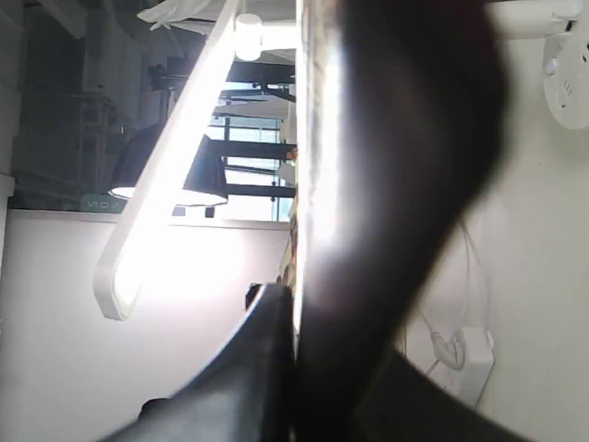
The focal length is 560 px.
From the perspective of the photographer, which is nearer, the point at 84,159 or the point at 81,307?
the point at 81,307

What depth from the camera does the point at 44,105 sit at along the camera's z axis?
14.034 feet

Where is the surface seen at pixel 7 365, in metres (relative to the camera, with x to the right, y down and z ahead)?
(-1.793, 0.897, 3.605)

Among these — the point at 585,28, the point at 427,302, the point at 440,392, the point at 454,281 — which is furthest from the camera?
the point at 427,302

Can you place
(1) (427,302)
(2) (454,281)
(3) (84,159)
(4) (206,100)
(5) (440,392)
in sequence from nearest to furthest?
(5) (440,392)
(4) (206,100)
(2) (454,281)
(1) (427,302)
(3) (84,159)

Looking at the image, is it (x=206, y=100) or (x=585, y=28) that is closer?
(x=206, y=100)

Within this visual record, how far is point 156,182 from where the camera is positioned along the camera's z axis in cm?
30.2

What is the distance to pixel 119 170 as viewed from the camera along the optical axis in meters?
3.441

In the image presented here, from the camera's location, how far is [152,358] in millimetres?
3552

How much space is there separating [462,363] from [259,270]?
3005 mm

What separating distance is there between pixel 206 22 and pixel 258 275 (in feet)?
5.814

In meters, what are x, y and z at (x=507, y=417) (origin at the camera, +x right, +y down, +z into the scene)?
(0.243, 0.223, 0.654)

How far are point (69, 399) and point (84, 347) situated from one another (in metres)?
0.314

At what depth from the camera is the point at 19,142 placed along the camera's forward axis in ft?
13.170

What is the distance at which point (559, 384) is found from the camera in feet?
1.758

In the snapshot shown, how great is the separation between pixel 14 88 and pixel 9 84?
0.243 feet

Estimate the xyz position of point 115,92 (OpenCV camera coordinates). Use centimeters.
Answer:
(-154.7, -111.0, 480.5)

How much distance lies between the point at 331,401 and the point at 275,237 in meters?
3.660

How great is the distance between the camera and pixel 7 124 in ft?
12.413

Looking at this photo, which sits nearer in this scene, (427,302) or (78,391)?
(427,302)

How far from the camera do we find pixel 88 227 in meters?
3.714

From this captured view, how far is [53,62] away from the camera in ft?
14.407

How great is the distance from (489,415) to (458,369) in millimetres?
65
